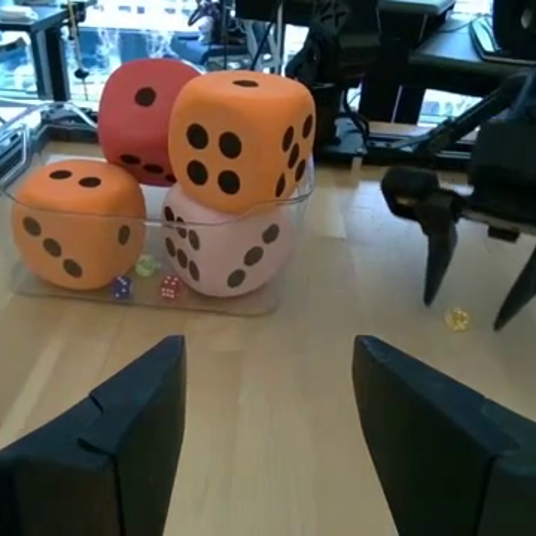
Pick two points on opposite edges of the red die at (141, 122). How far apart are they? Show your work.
Physical size ≈ 9.2 cm
Edges: (129, 171), (158, 58)
Size in pixels = sqrt((158 - 129)^2 + (171 - 58)^2) = 117 px
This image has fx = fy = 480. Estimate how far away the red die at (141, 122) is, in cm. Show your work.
Depth = focal length * physical size / size in pixels = 480 * 9.2 / 117 = 37.7 cm
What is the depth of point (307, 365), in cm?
33.0
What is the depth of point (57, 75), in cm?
206.7
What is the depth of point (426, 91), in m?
0.985
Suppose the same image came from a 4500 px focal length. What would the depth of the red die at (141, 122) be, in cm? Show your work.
Depth = focal length * physical size / size in pixels = 4500 * 9.2 / 117 = 353.8 cm
